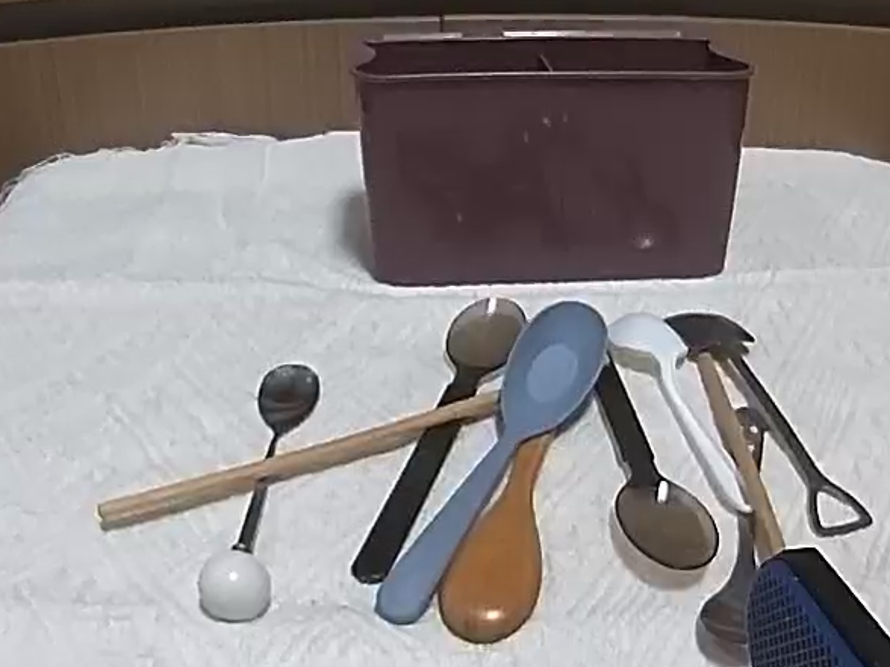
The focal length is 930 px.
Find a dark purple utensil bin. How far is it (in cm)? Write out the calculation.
Pixel: (510, 155)
Endpoints: (362, 162), (738, 154)
Apparent span = sqrt((738 - 362)^2 + (162 - 154)^2) = 376 px
Real span: about 17.8 cm
Depth = focal length * real span / apparent span = 930 * 17.8 / 376 = 44.0 cm
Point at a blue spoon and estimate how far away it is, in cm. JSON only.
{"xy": [553, 372], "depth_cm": 34.5}
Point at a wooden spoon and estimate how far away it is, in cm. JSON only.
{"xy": [494, 577], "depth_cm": 26.8}
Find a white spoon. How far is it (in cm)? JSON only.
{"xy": [636, 338], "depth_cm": 38.3}
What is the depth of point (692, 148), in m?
0.410
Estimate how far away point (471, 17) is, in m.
0.580
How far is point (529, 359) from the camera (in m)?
0.350
